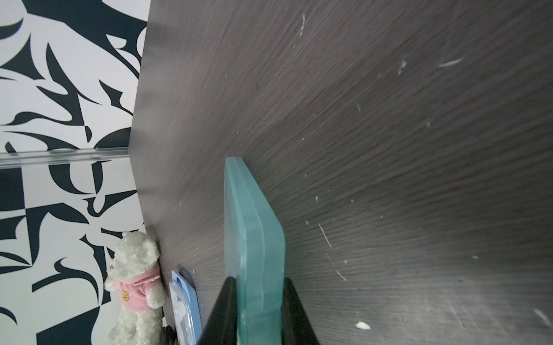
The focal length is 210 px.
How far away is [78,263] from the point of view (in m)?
0.634

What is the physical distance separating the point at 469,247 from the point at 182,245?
43.6 centimetres

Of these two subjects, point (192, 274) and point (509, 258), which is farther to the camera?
point (192, 274)

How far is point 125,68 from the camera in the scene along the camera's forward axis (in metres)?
0.506

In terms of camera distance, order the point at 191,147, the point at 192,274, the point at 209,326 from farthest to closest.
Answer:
the point at 192,274 → the point at 191,147 → the point at 209,326

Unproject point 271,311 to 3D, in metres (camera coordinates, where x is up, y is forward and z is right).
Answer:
(-0.049, 0.078, -0.002)

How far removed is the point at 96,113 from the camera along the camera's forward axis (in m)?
0.603

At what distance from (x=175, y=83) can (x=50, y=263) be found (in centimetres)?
70.9

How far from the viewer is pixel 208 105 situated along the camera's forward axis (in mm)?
259

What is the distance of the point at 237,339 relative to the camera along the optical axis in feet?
0.260

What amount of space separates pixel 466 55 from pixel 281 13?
120mm

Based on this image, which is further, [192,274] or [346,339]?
[192,274]

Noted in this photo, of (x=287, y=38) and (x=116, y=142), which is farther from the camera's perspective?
(x=116, y=142)

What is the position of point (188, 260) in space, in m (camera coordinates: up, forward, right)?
(-0.164, 0.404, -0.177)

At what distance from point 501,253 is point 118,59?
681 millimetres

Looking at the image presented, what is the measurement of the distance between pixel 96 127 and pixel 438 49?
88.1 centimetres

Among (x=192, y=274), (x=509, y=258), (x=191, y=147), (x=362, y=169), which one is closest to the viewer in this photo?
(x=509, y=258)

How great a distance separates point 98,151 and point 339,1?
959 millimetres

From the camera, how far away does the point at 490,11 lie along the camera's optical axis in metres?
0.081

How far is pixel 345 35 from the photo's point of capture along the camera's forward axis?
12.1 cm

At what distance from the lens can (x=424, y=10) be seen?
0.095 m

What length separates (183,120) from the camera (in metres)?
0.327

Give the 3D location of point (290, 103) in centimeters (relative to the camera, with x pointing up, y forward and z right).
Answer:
(4.9, 15.9, 1.0)
